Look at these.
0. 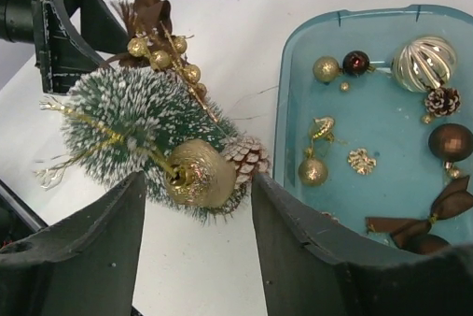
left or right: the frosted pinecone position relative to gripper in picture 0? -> right
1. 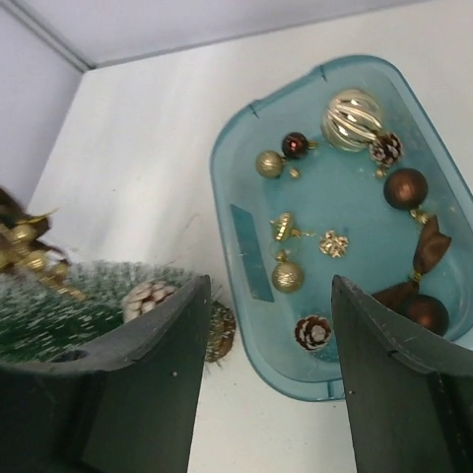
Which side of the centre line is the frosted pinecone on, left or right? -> left
